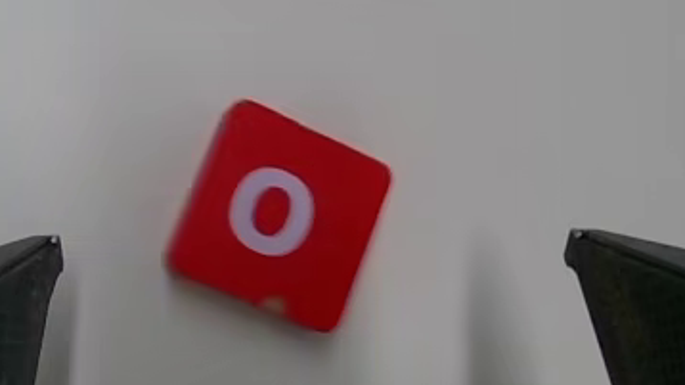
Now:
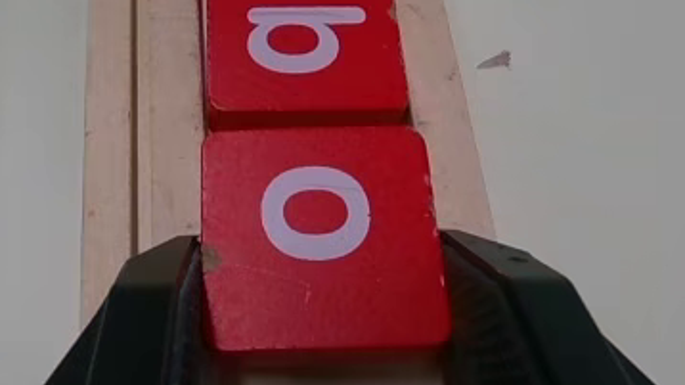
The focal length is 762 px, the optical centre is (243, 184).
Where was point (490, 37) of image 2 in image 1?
out of view
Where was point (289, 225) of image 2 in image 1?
moved
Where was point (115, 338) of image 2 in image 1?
on the gripper
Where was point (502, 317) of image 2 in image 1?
on the gripper
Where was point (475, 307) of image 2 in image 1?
on the gripper
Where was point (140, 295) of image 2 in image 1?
on the gripper
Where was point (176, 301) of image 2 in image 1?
on the gripper
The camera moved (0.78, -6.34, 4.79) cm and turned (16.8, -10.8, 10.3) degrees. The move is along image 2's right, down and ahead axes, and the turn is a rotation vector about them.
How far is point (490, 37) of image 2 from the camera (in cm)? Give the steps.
Match in image 1: out of view, so can't triangulate
Estimated depth ≈ 13.6 cm
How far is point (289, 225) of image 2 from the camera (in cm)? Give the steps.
Match in image 1: it moved, so can't triangulate
Estimated depth ≈ 9.6 cm
